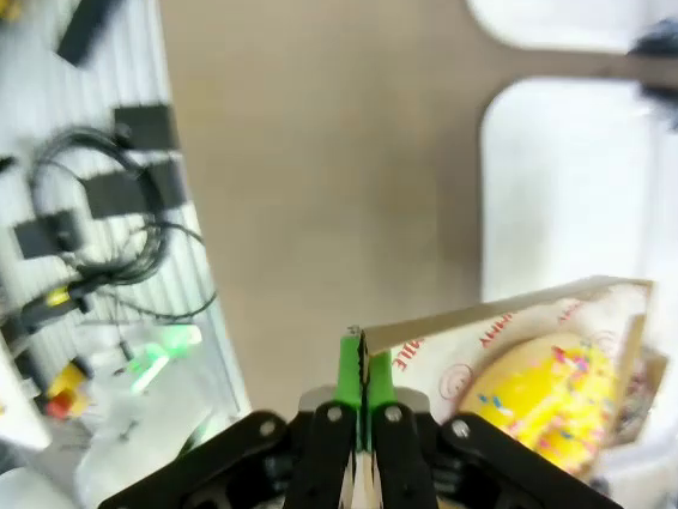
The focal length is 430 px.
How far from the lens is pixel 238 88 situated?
32.0 cm

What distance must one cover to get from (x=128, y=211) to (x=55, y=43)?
0.260 metres

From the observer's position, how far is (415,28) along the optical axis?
0.289 metres

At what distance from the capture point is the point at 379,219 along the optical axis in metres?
0.353

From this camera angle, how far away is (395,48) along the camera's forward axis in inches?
11.68

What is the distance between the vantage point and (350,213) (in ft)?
1.158

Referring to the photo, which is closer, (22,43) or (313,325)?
(313,325)

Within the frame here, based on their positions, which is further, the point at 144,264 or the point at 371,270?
the point at 144,264

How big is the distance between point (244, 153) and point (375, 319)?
0.184 m

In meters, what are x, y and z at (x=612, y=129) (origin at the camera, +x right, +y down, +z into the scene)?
(0.220, -0.100, 0.291)

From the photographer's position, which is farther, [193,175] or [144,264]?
[144,264]

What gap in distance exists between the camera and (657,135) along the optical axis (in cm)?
28.7

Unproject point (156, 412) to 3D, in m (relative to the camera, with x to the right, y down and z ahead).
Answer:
(-0.247, 0.213, 0.526)

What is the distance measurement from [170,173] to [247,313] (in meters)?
0.223

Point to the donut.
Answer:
(550,400)

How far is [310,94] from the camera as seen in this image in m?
0.317

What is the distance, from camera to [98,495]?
41.2cm

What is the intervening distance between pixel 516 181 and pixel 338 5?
19.3 cm
